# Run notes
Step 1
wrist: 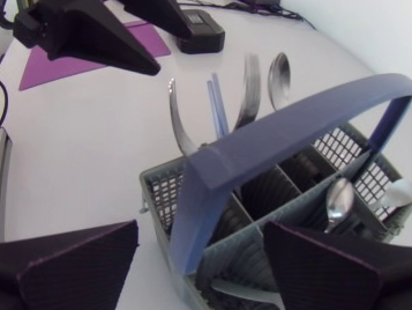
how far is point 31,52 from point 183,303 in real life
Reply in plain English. Around 69.8 centimetres, point to point.
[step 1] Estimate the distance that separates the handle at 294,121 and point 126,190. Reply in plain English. ~26.3 centimetres
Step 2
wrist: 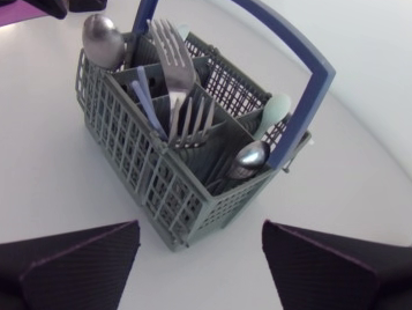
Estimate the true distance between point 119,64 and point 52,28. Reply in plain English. Around 42.7 centimetres, point to point.
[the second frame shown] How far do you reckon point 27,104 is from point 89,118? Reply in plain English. Just about 12.6 centimetres.
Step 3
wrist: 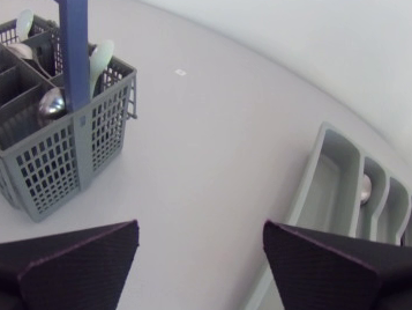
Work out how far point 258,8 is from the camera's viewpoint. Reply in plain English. Around 58.8 centimetres.
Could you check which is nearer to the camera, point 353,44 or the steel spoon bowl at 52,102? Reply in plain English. The steel spoon bowl at 52,102, by the look of it.
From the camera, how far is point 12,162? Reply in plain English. 14.9 centimetres.
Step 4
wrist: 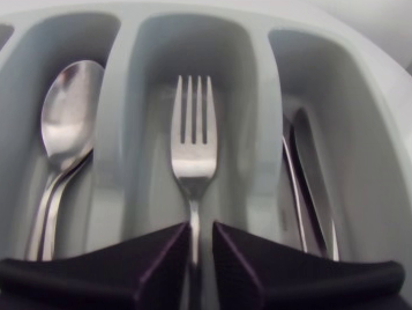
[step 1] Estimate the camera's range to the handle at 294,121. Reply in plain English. 10.1 centimetres or so.
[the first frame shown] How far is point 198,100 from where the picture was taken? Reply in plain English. It's about 44.6 centimetres away.
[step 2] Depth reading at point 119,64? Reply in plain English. 19.4 centimetres.
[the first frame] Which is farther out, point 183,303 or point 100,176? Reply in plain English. Point 100,176 lies farther out.
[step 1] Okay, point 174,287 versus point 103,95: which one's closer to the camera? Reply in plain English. Closer: point 174,287
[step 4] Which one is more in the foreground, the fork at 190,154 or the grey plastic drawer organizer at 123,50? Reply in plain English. Going with the grey plastic drawer organizer.
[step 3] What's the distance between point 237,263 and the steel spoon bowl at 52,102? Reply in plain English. Estimated: 23.9 centimetres.
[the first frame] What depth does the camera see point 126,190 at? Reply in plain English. Approximately 31.8 centimetres.
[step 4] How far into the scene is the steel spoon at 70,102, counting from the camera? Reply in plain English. Approximately 12.1 centimetres.
